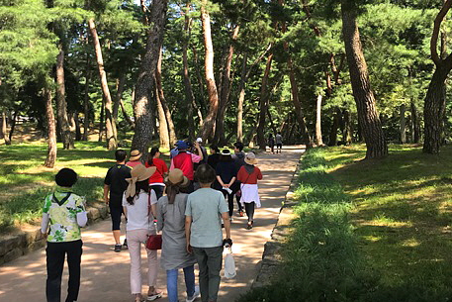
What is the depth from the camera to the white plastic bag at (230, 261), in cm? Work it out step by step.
Opposite edges: (229, 246), (230, 279)
Real span across the view ~ 34.2 cm
Apparent span = sqrt((230 - 229)**2 + (279 - 246)**2) = 33 px
Focal length ~ 510 px
Depth = focal length * real span / apparent span = 510 * 34.2 / 33 = 528.5 cm
